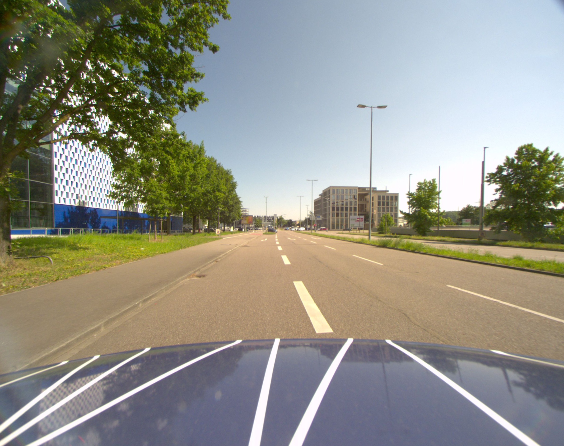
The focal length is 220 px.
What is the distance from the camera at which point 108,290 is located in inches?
215

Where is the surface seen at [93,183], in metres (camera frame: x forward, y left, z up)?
(30.99, 27.33, 5.65)

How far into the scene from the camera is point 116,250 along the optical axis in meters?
11.7

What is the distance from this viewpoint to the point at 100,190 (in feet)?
107

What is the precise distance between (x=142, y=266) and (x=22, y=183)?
4419 millimetres

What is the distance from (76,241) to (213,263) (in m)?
8.41

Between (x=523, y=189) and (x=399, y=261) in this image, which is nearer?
(x=399, y=261)

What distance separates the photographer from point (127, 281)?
6.36m

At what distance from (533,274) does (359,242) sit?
12914 millimetres

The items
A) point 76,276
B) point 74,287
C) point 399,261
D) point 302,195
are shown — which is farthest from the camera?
point 302,195

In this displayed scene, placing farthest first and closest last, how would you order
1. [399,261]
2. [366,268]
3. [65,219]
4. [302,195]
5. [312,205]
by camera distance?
[302,195]
[312,205]
[65,219]
[399,261]
[366,268]

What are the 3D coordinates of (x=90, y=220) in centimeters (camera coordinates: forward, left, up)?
(3029, 2737, 37)

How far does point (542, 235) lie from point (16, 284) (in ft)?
125

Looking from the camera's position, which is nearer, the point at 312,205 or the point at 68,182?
the point at 68,182

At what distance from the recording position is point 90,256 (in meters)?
10.0

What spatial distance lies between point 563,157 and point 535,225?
23.1ft

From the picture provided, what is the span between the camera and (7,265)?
667 centimetres

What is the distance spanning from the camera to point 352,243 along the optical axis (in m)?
20.2

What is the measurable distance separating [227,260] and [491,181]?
104 ft

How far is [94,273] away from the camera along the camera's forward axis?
22.8 feet

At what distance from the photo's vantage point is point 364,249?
1517 cm

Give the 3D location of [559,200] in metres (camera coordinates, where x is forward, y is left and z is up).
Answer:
(22.00, -27.35, 2.17)
